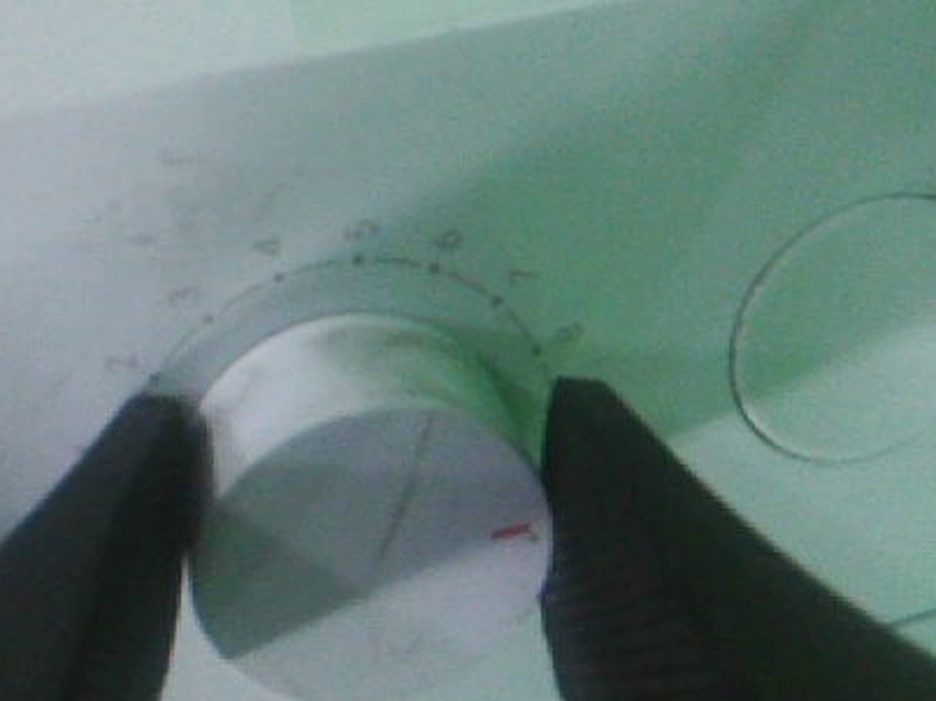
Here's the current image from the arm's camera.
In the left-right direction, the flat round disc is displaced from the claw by 6.0 cm right.
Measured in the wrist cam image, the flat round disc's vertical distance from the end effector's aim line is 0.9 cm up.
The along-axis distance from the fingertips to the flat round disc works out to 1.6 cm.
